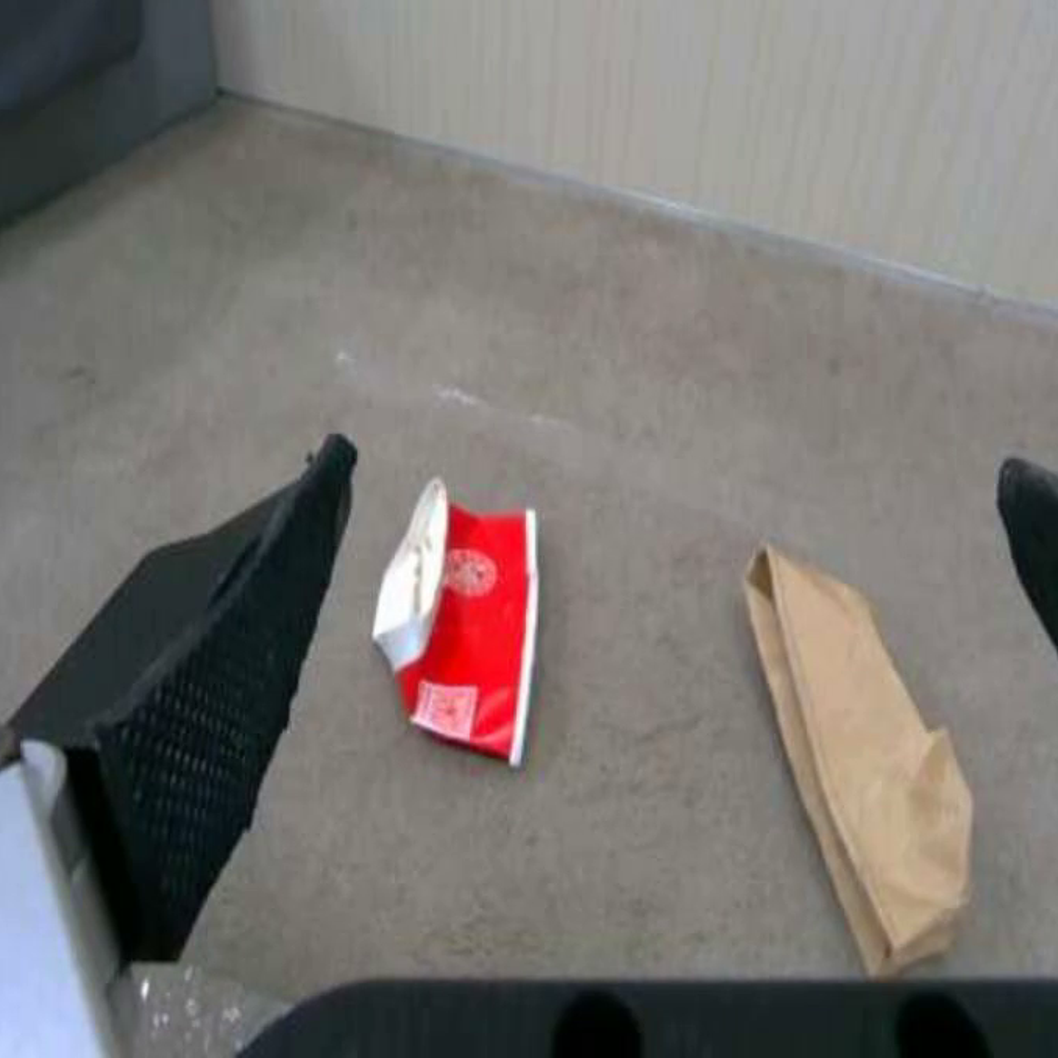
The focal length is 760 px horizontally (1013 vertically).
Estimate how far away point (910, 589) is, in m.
0.599
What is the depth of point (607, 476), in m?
0.642
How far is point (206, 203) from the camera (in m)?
0.863
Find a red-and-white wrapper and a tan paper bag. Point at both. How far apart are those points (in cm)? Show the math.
Red-and-white wrapper: at (464, 629), depth ~ 49.2 cm
Tan paper bag: at (855, 746), depth ~ 43.9 cm
Gap across the image ~ 24.1 cm
Depth gap = 49.2 - 43.9 = 5.3 cm
Total distance = sqrt(gap across the image**2 + depth gap**2) = sqrt(24.1**2 + 5.3**2) = 24.7 cm
